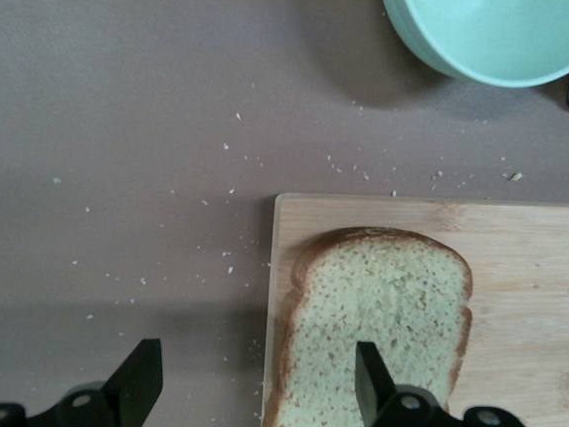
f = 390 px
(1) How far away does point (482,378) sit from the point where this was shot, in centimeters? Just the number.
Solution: 24.9
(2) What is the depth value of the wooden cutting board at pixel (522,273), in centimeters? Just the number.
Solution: 23.6
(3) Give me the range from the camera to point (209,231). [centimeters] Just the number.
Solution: 21.1
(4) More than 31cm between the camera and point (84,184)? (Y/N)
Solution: N
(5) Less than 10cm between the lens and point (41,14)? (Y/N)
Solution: N
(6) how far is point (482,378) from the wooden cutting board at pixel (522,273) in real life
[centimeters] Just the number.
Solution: 7.4
